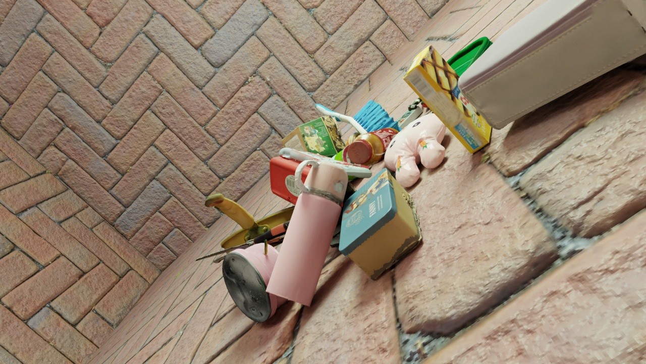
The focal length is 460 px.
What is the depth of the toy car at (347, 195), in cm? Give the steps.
Opposite edges: (352, 183), (333, 247)
Actual size ≈ 11.1 cm
Size in the image = √((352 - 333)² + (247 - 183)²) = 67 px
Depth = focal length × actual size / size in the image = 460 × 11.1 / 67 = 76.2 cm
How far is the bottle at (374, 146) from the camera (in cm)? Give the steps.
Opposite edges: (345, 146), (397, 133)
Actual size ≈ 9.6 cm
Size in the image = √((397 - 345)² + (146 - 133)²) = 54 px
Depth = focal length × actual size / size in the image = 460 × 9.6 / 54 = 81.8 cm
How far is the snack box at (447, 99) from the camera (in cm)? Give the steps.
Opposite edges: (414, 58), (489, 142)
Actual size ≈ 15.2 cm
Size in the image = √((489 - 414)² + (142 - 58)²) = 113 px
Depth = focal length × actual size / size in the image = 460 × 15.2 / 113 = 61.9 cm
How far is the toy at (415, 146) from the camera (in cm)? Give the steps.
Opposite edges: (389, 169), (445, 125)
Actual size ≈ 11.4 cm
Size in the image = √((445 - 389)² + (169 - 125)²) = 71 px
Depth = focal length × actual size / size in the image = 460 × 11.4 / 71 = 73.9 cm
